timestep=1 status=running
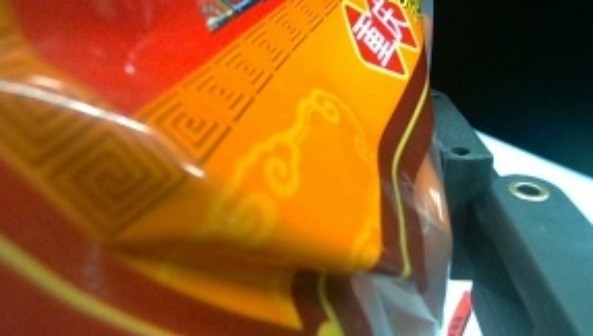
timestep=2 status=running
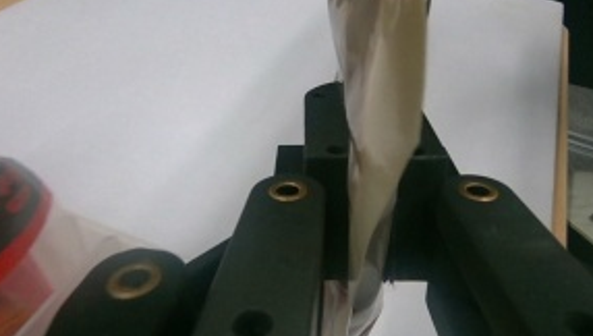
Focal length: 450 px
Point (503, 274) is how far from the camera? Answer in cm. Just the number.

5.8

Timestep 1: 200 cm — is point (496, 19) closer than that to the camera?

Yes.

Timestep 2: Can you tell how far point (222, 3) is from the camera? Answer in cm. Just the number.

46.0

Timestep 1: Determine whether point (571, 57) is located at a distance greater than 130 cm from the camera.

No.

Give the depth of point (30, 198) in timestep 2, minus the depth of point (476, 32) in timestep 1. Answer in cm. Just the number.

-53.2

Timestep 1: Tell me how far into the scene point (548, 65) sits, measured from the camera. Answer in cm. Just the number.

64.2

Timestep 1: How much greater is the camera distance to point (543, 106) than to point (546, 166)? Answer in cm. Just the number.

11.3

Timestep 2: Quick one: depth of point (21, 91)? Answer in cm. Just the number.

35.2

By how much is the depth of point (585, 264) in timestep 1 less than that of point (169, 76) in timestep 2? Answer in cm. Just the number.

31.4

